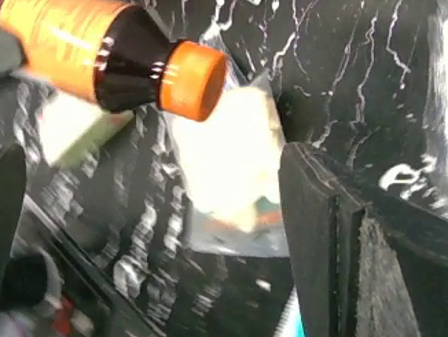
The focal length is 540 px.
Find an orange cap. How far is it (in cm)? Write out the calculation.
Location: (194, 80)
Edge pixels: (183, 115), (204, 47)
Size in pixels = √((204 − 183)² + (115 − 47)²) = 71 px
True size ≈ 2.7 cm
Depth = focal length × true size ÷ size in pixels = 540 × 2.7 ÷ 71 = 20.5 cm
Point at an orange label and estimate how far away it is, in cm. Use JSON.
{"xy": [59, 21], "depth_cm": 20.7}
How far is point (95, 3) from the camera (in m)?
0.21
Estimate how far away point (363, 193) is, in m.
0.10
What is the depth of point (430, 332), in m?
0.07
